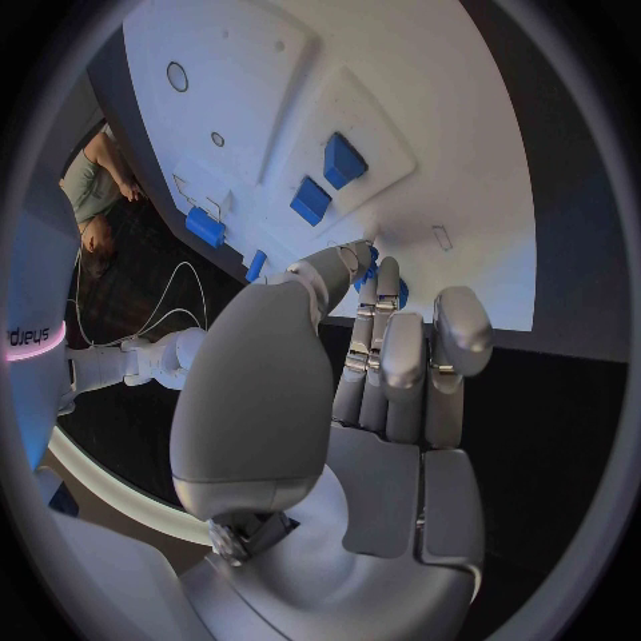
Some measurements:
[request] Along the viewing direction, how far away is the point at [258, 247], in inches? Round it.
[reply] 10 in
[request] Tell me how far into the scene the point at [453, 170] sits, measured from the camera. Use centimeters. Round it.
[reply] 7 cm
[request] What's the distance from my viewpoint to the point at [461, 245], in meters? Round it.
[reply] 0.10 m
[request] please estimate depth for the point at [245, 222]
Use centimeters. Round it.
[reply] 22 cm
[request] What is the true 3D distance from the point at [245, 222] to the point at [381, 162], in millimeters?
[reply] 196 mm
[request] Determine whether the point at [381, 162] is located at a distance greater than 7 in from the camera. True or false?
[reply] false
